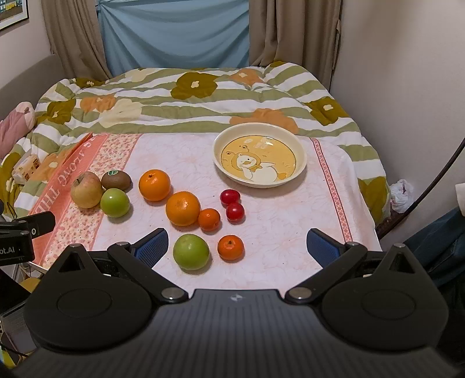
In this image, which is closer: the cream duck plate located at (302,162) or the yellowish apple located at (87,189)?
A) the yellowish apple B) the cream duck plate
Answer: A
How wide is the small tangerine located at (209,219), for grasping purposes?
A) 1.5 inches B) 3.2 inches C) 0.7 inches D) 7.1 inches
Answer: A
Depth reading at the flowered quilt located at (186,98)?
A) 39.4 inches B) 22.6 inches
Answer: A
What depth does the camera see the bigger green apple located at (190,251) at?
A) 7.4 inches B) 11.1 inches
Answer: B
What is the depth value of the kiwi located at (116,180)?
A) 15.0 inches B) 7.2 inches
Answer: A
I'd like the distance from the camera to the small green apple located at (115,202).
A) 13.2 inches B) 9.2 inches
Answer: A
